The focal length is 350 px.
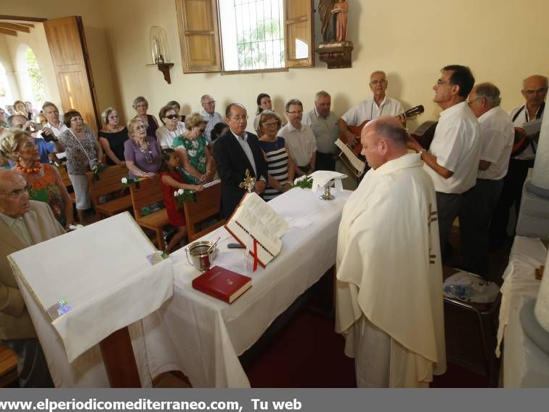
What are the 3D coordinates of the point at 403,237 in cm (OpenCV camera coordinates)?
(71, 17, 195)

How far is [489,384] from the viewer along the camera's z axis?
2440mm

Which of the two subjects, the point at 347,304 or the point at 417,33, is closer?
the point at 347,304

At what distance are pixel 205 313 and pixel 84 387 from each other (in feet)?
2.57

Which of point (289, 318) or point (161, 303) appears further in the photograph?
point (289, 318)

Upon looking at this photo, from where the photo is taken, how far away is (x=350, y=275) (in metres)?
2.07

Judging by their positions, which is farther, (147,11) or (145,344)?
(147,11)

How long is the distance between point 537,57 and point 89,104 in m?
8.05

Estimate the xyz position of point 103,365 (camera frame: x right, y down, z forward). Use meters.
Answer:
(-0.96, 0.90, 1.99)

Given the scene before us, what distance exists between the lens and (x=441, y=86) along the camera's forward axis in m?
3.03

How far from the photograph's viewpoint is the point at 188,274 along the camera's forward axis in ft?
6.58

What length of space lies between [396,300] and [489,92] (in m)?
2.59

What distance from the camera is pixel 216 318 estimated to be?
5.64ft

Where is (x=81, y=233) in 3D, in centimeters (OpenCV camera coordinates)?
(-92, 13, 169)

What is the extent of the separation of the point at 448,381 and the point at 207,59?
6.31 meters

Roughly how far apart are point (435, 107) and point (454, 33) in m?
0.93

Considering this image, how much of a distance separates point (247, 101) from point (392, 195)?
540cm

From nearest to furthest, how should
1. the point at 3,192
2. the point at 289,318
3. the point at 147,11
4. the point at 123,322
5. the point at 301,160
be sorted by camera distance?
the point at 123,322
the point at 3,192
the point at 289,318
the point at 301,160
the point at 147,11

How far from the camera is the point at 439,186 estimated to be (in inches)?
131

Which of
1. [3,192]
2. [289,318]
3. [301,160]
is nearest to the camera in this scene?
[3,192]

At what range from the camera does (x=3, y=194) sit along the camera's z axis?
6.68 feet

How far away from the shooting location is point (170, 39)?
744 centimetres

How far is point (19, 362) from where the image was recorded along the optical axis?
2159mm
